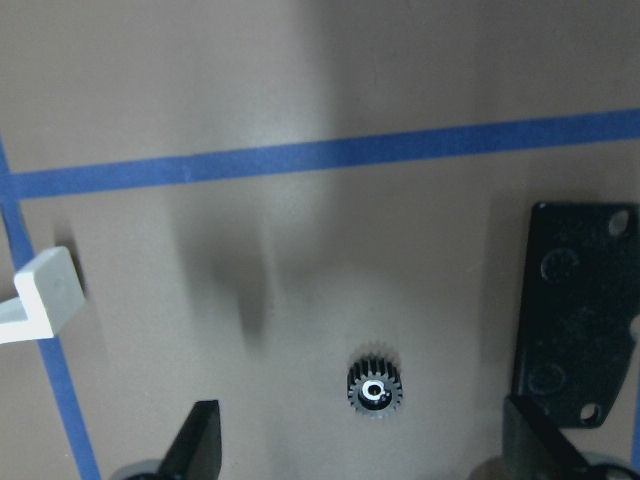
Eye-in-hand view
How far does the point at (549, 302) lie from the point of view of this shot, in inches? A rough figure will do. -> Depth: 7 in.
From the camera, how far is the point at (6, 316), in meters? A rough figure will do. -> Roughly 0.17 m from the viewpoint.
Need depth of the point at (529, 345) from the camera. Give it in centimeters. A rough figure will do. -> It's 17 cm away.
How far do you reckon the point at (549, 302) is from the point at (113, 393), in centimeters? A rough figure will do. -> roughly 18 cm
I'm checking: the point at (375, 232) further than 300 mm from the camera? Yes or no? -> No
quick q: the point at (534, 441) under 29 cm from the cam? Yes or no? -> Yes
